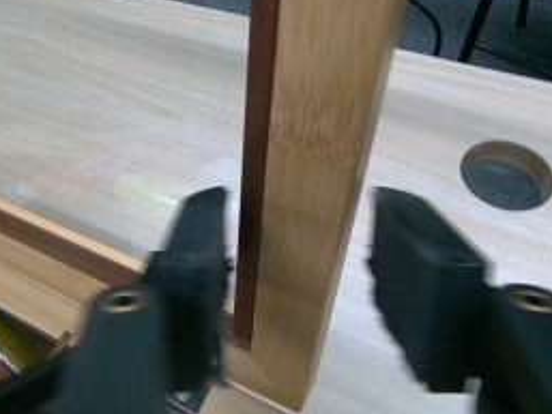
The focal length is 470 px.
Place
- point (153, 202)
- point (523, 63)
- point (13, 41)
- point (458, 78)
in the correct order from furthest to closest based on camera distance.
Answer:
point (523, 63) → point (13, 41) → point (458, 78) → point (153, 202)

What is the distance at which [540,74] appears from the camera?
3.833 feet

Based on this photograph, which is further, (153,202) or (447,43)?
(447,43)

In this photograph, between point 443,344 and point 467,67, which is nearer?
point 443,344

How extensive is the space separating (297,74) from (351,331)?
0.181 m

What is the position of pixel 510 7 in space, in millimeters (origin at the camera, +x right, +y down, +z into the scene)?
(658, -564, 1314)

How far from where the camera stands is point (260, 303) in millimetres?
119

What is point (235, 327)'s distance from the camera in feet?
0.432

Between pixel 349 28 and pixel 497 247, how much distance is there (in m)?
0.217

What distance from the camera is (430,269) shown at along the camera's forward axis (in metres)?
0.072

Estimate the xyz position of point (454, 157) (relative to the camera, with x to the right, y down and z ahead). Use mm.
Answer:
(105, -29, 277)

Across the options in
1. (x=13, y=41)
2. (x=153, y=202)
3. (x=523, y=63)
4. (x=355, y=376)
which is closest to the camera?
(x=355, y=376)

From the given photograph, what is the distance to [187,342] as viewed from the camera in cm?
7.3

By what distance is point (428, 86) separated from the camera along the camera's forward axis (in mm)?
310

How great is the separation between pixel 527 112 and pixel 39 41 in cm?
36.3

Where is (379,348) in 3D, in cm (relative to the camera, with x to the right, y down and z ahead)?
(4.8, 6.6, 22.1)

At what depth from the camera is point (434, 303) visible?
0.242ft

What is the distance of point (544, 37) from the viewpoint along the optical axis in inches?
48.75

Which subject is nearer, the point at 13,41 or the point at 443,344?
the point at 443,344

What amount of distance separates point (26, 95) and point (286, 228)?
320 mm

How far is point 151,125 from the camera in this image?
30.7cm

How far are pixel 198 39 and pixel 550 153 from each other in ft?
0.827

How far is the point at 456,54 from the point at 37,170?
118.5 cm
